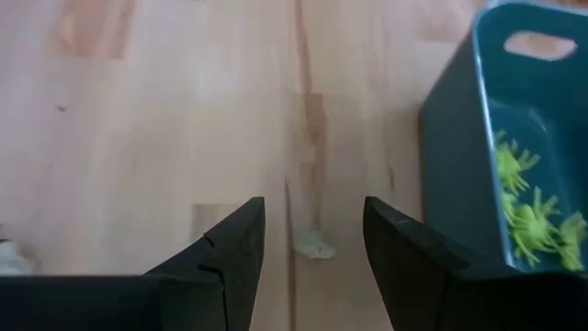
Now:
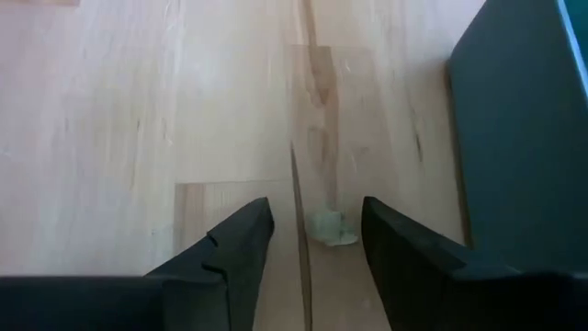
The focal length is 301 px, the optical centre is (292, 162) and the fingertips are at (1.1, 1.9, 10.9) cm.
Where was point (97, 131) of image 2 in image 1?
[136, 157]
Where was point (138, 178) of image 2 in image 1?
[164, 196]
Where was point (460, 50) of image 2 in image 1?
[429, 104]
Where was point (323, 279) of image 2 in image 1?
[306, 285]
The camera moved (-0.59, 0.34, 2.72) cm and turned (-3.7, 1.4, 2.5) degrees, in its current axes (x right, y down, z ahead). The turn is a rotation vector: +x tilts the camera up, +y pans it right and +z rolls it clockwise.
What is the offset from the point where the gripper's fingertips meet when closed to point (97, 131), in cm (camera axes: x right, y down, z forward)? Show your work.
Match in image 1: (136, 157)
Lens distortion: small
Corrected for the turn = (136, 157) rotated by (3.7, -1.4, -2.5) degrees = (126, 144)
Disparity in x = 126 − 97 = 29 px
Pixels from centre = 126 − 292 = -166 px
Depth = (focal length × move right − pixels from centre × move ahead) / disparity = (301 × (-0.59) − (-166) × 2.72) / 29 = (-177.59 − (-451.52)) / 29 = 273.93 / 29 = 9.4 cm
Right of the camera = (x − centre x) × depth / focal length = (97 − 292) × 9.4 / 301 = -6.1 cm
Down from the camera = (y − centre y) × depth / focal length = (131 − 162) × 9.4 / 301 = -1.0 cm
Offset = (right, down, depth) − fingertips = (-6.1, -1.0, 9.4) − (1.1, 1.9, 10.9) = (-7.2, -2.9, -1.5) cm
If I closed now, would that point be between the fingertips? no
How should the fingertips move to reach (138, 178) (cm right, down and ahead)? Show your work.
Match in image 1: (164, 196)
Lens distortion: small
Corrected for the turn = (164, 196) rotated by (3.7, -1.4, -2.5) degrees = (157, 182)
Disparity in x = 157 − 138 = 19 px
Pixels from centre = 157 − 292 = -135 px
Depth = (focal length × move right − pixels from centre × move ahead) / disparity = (301 × (-0.59) − (-135) × 2.72) / 19 = (-177.59 − (-367.2)) / 19 = 189.61 / 19 = 10.0 cm
Right of the camera = (x − centre x) × depth / focal length = (138 − 292) × 10.0 / 301 = -5.1 cm
Down from the camera = (y − centre y) × depth / focal length = (178 − 162) × 10.0 / 301 = 0.5 cm
Offset = (right, down, depth) − fingertips = (-5.1, 0.5, 10.0) − (1.1, 1.9, 10.9) = (-6.2, -1.4, -0.9) cm
If I closed now, would that point be between the fingertips? no
